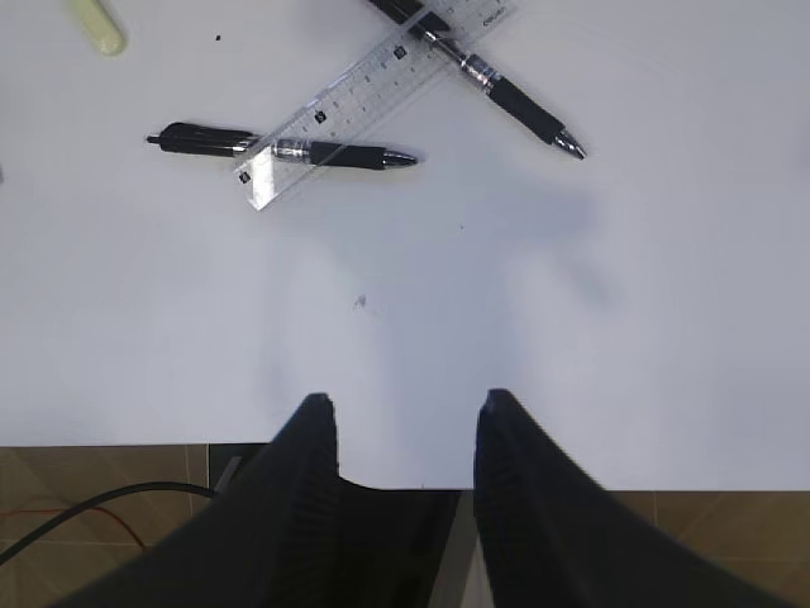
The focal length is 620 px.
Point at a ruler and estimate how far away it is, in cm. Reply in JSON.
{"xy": [403, 62], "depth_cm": 30.1}
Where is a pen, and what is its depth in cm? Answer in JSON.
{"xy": [432, 28], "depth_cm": 29.7}
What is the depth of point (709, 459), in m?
0.286
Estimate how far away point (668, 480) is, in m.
0.290
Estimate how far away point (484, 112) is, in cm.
30.2
